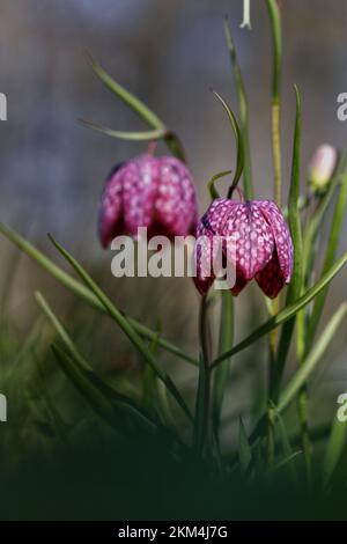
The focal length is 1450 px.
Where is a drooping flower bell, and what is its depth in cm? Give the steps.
Location: (246, 243)
Edge pixels: (201, 219), (292, 270)
Span in pixels = √((292 - 201)² + (270 - 219)²) = 104 px
Physical span ≈ 3.9 cm
Distance from the camera = focal length × physical span / span in pixels = 1450 × 3.9 / 104 = 54.4 cm
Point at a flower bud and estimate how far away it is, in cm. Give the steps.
Location: (322, 167)
Edge pixels: (315, 190), (329, 145)
Span in pixels = √((329 - 315)² + (190 - 145)²) = 47 px
Physical span ≈ 2.1 cm
Distance from the camera = focal length × physical span / span in pixels = 1450 × 2.1 / 47 = 64.8 cm
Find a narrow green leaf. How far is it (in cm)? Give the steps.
Location: (296, 255)
Edge pixels: (275, 401), (296, 88)
Span in pixels = √((296 - 275)² + (401 - 88)²) = 314 px
Physical span ≈ 12.2 cm
Distance from the camera = focal length × physical span / span in pixels = 1450 × 12.2 / 314 = 56.3 cm
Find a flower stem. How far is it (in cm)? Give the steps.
Location: (202, 380)
Edge pixels: (201, 455), (206, 295)
Span in pixels = √((206 - 201)² + (455 - 295)²) = 160 px
Physical span ≈ 6.0 cm
Distance from the camera = focal length × physical span / span in pixels = 1450 × 6.0 / 160 = 54.4 cm
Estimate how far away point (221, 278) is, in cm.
54.6
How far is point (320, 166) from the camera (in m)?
0.645
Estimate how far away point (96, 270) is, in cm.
79.4
